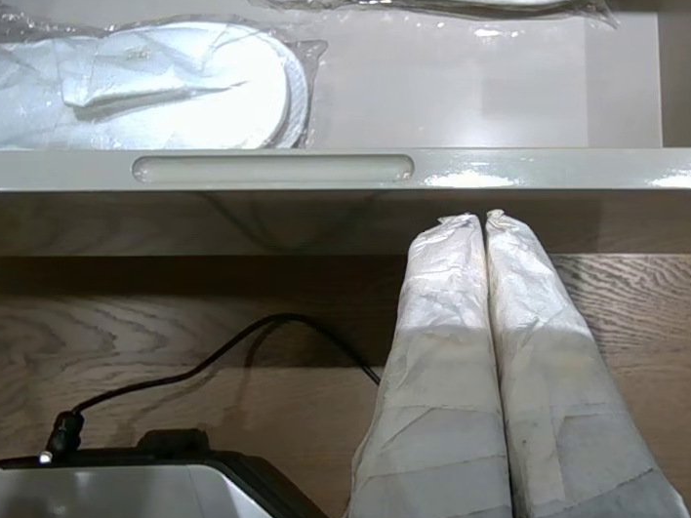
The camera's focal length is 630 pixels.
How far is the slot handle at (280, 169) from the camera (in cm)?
28.0
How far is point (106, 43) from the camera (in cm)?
45.5
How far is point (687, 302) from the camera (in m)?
0.839
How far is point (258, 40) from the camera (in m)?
0.455
